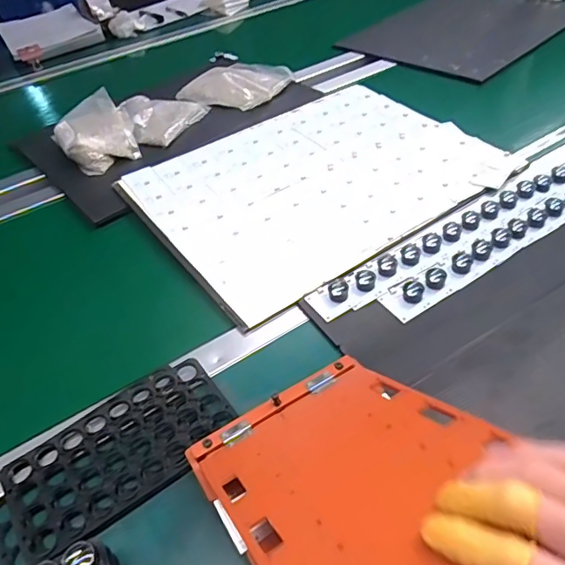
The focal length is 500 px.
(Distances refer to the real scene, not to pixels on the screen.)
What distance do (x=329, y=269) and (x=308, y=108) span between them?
399 mm

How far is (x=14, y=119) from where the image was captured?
117.7cm

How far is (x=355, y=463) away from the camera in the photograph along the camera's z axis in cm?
32.6

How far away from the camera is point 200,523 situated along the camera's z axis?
0.404 metres

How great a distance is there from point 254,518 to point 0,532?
9.51 inches

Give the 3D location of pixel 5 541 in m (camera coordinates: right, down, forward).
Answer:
(-0.221, 0.207, 0.403)

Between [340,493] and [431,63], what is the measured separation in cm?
91.1

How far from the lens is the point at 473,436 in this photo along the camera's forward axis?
305 mm

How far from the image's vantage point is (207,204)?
69.7cm

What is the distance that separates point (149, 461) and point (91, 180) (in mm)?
489

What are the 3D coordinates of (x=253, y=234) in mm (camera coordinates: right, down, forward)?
(-38, -62, 648)

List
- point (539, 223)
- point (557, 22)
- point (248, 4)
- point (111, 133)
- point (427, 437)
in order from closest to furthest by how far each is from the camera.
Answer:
point (427, 437)
point (539, 223)
point (111, 133)
point (557, 22)
point (248, 4)

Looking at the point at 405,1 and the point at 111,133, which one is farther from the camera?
the point at 405,1

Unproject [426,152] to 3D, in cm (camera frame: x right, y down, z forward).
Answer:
(21.7, -19.6, 75.5)

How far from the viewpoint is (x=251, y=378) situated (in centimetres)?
49.0

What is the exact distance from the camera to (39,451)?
452 millimetres

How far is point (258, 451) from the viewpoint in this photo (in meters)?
0.379

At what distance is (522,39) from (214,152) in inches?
29.31

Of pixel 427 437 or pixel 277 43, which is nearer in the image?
pixel 427 437

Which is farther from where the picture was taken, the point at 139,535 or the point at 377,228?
the point at 377,228

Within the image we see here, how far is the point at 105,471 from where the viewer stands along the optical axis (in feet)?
1.422

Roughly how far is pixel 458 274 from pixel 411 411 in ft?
0.820

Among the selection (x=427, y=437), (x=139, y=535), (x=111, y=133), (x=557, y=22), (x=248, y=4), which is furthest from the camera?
(x=248, y=4)
